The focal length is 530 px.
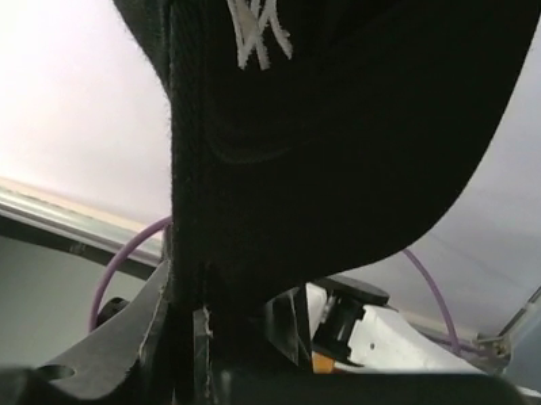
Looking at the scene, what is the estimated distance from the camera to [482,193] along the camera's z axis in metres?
0.688

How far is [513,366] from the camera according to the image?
2.494ft

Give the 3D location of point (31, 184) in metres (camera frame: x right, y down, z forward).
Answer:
(-0.397, -0.030, 0.847)

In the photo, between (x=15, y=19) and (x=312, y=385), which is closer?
(x=312, y=385)

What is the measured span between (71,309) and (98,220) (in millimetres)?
2554

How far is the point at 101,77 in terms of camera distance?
0.695 m

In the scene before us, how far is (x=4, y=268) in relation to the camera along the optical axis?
124.64 inches

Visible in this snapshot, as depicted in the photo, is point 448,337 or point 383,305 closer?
point 383,305

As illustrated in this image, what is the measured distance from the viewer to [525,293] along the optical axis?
0.775 meters

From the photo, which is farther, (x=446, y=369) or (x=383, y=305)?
(x=383, y=305)

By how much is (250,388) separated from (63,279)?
3.521 meters

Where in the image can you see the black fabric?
(347, 125)

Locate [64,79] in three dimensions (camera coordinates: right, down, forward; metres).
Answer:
(-0.284, -0.170, 0.708)

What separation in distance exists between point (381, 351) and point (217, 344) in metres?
0.512

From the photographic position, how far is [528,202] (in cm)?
68.4

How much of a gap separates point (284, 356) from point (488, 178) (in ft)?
2.120

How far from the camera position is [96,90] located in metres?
0.709

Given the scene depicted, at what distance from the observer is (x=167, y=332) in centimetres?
11.3
